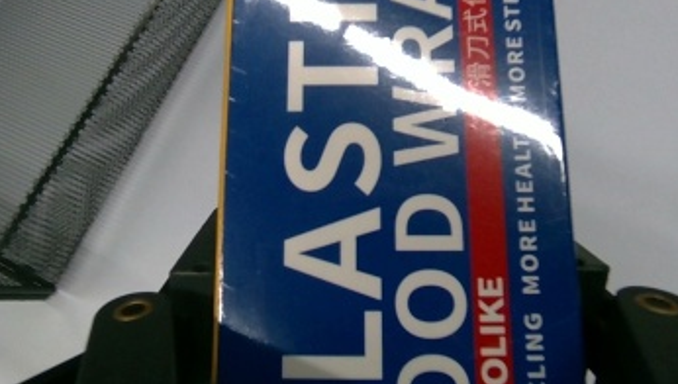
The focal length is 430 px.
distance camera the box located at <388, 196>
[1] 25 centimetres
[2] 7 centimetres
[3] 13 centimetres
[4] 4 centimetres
[2]
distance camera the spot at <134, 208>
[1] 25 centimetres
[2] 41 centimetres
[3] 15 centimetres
[1]
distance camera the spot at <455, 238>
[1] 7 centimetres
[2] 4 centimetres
[1]
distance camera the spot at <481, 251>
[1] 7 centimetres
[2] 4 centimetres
[1]
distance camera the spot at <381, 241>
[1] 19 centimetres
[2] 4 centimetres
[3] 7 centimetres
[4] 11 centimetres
[3]
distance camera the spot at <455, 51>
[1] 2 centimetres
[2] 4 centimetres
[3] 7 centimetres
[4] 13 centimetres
[3]
